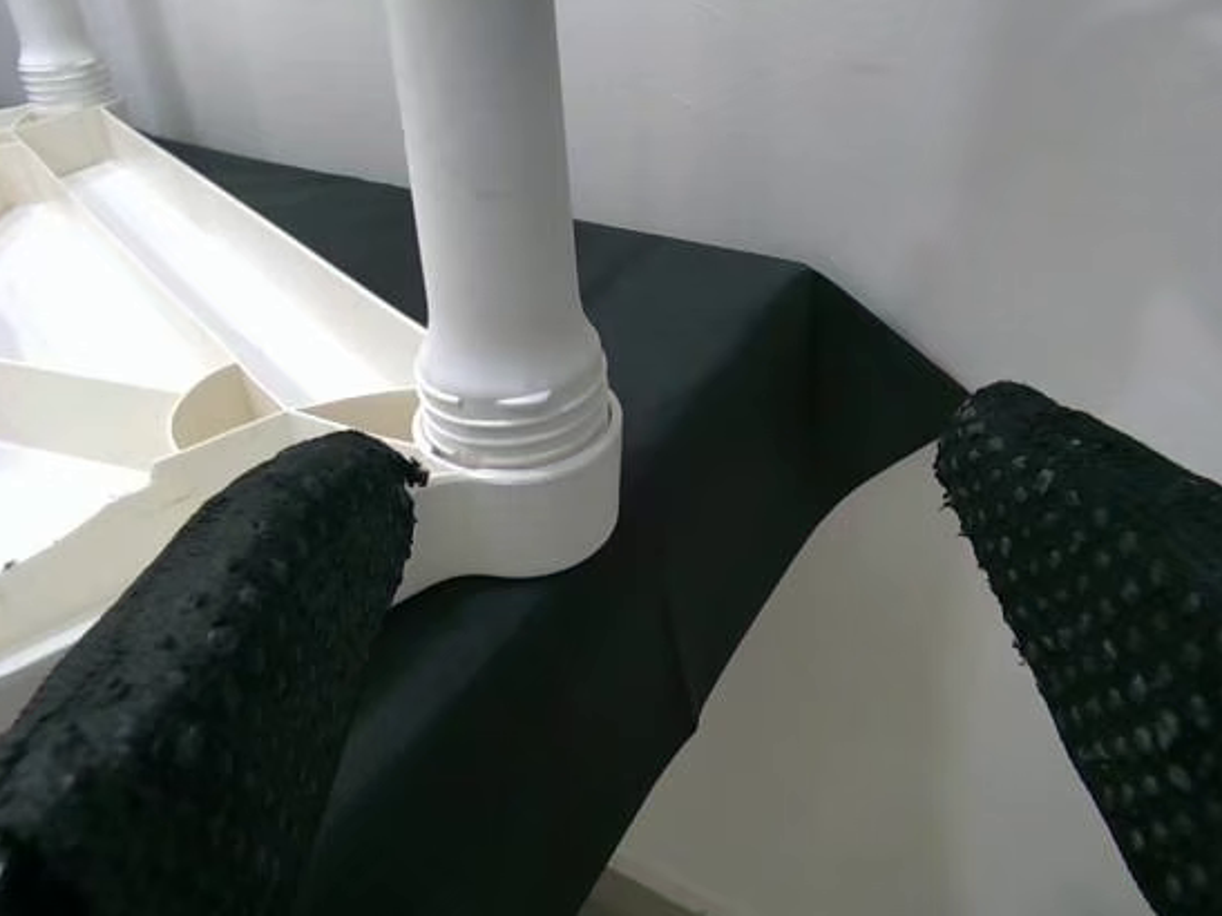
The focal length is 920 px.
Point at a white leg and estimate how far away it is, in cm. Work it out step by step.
Pixel: (512, 378)
Edge pixels: (410, 162), (563, 150)
Span in the image = sqrt((563 - 410)^2 + (162 - 150)^2) = 153 px
Real span ≈ 3.8 cm
Distance = focal length * real span / span in the image = 920 * 3.8 / 153 = 22.8 cm
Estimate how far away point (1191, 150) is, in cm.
32.7
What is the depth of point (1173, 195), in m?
0.335
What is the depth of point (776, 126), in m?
0.417
